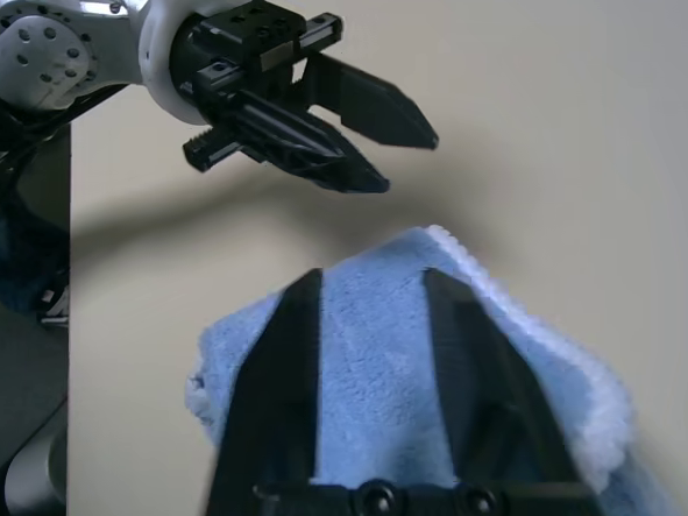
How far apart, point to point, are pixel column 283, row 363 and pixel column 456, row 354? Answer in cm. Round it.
4 centimetres

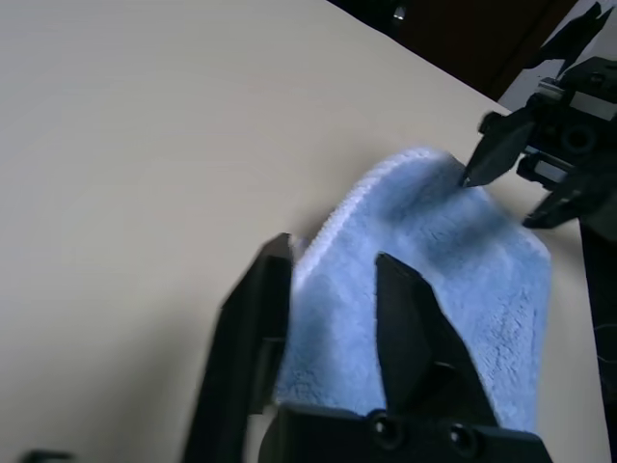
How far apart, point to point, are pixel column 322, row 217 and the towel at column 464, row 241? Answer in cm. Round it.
9 centimetres

